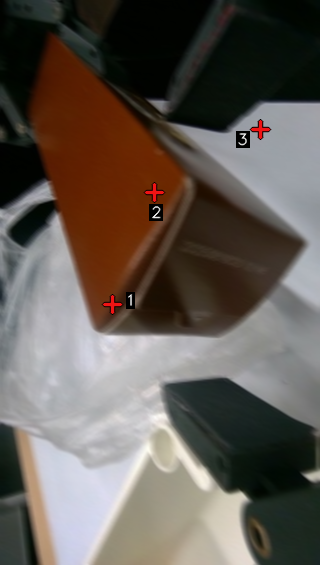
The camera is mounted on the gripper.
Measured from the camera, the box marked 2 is three inches away.
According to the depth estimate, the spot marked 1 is three inches from the camera.
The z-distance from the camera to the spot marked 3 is eight inches.
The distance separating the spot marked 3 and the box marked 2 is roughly seven inches.
